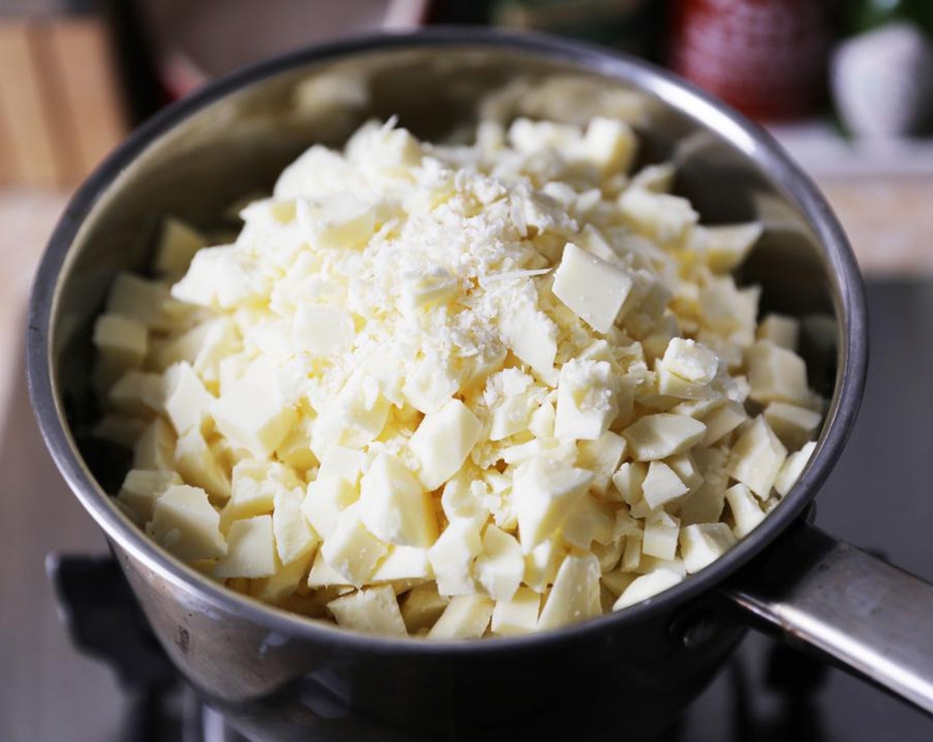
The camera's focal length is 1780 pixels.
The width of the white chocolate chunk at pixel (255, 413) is 0.7 in.
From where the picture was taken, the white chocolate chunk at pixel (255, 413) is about 14.9 in away.
